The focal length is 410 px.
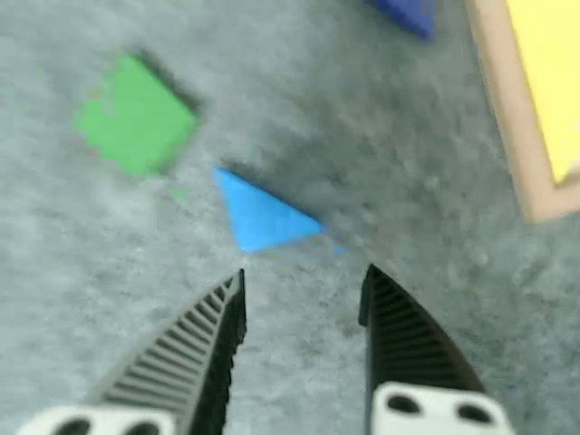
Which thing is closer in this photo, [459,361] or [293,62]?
[459,361]

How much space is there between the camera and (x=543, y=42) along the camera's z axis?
134 millimetres

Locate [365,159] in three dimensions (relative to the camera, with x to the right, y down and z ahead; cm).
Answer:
(3.2, -2.0, 15.7)

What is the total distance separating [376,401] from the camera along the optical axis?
0.236ft

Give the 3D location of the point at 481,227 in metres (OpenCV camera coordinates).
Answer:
(0.076, 0.006, 0.157)

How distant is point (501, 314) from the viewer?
0.163 meters

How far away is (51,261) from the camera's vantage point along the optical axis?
169mm

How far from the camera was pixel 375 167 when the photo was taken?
0.157 m

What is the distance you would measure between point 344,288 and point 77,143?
0.119 metres

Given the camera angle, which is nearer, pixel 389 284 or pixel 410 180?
pixel 389 284

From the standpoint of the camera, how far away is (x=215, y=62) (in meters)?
0.154

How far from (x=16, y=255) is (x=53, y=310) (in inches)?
1.06

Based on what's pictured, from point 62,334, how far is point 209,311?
0.105 meters

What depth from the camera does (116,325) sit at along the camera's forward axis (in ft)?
0.560

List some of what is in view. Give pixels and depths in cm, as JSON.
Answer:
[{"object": "green square", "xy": [137, 125], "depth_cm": 14.9}, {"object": "light blue triangle", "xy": [265, 218], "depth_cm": 15.4}]

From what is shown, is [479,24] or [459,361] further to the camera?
[479,24]

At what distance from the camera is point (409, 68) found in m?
0.148

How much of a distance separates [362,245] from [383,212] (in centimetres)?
1.5
